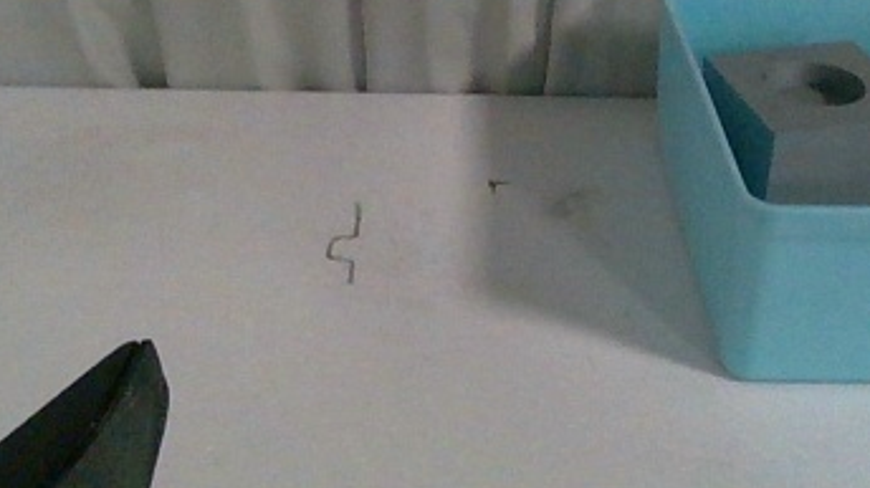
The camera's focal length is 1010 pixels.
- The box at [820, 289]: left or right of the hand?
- right
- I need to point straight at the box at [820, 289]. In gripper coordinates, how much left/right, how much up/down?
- 14.2cm right, then 19.6cm down
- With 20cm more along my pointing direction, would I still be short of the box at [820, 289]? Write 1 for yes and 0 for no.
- 1
